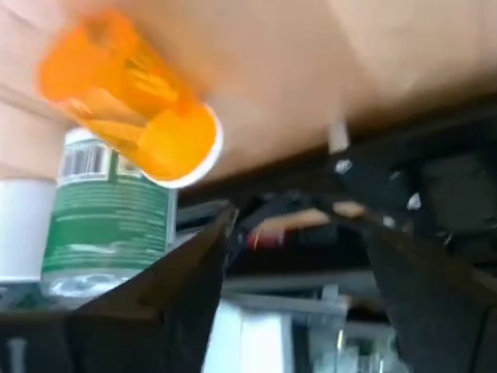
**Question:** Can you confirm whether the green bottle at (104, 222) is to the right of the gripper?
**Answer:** nope

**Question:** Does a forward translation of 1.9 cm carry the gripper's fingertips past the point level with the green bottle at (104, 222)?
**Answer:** nope

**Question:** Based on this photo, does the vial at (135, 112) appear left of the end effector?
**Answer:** yep

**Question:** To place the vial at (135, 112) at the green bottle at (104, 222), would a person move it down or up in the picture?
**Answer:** down

